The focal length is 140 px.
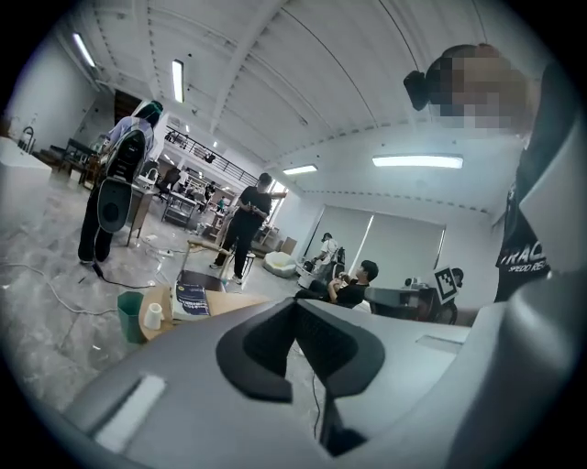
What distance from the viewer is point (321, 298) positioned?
1589 mm

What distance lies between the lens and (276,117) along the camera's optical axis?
2.126 metres

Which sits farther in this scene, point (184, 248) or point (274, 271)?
point (274, 271)

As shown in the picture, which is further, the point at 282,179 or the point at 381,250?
the point at 282,179

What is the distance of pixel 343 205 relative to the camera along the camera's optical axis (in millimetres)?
4036

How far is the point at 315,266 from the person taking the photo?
357.0cm

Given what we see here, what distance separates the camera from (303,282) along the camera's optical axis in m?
3.516

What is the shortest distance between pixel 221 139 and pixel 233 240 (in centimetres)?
321.3

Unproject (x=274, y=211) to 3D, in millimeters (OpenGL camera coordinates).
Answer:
(-808, 930, -6127)

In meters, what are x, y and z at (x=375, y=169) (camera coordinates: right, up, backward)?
(1.626, 1.237, -2.347)

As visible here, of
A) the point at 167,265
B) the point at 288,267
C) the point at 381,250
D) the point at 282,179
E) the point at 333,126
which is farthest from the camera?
the point at 282,179

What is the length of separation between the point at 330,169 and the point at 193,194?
4983 mm

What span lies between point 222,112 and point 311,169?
2.453 metres

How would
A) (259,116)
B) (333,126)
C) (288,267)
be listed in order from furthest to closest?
(288,267) > (259,116) > (333,126)

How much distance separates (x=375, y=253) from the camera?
3.110 metres

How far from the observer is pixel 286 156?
3.348m

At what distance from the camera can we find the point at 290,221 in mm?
5511

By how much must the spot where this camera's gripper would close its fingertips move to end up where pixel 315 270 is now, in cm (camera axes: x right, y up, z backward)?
(59.2, -95.6, -336.5)

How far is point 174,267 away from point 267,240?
13.487 ft

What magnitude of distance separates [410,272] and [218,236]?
4457 millimetres

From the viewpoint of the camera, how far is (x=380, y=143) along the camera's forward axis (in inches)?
67.58

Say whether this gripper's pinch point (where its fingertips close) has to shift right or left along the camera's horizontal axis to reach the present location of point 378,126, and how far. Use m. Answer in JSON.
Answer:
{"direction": "right", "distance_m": 1.185}

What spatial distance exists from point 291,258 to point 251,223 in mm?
2271

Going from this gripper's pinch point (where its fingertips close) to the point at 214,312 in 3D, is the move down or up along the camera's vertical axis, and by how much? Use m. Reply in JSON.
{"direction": "down", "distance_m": 0.424}

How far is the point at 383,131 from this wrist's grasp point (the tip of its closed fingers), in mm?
2375

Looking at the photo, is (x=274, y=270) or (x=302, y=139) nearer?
(x=302, y=139)

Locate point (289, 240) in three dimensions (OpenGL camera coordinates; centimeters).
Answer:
(-12.7, -32.8, -519.9)
